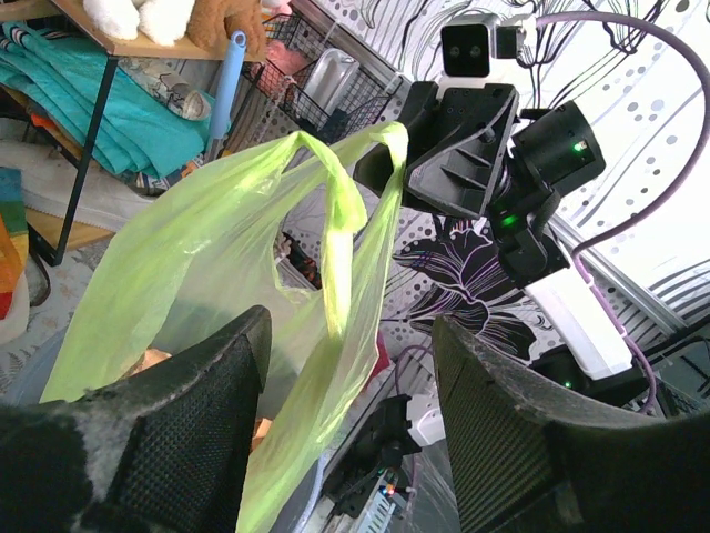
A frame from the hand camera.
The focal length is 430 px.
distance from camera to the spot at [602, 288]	78.7 cm
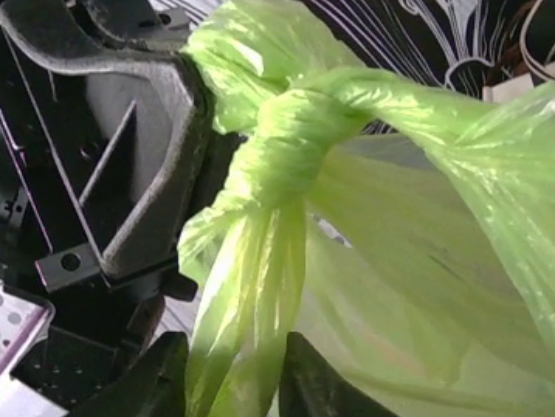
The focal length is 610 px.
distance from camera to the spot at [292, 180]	13.6 cm
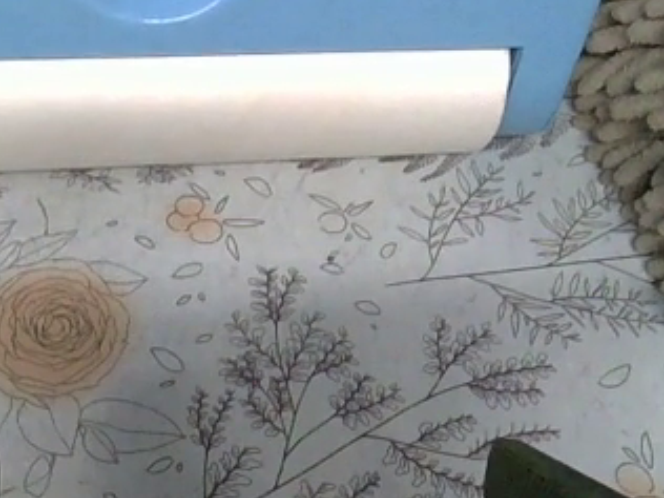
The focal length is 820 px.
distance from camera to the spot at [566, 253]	24.6 cm
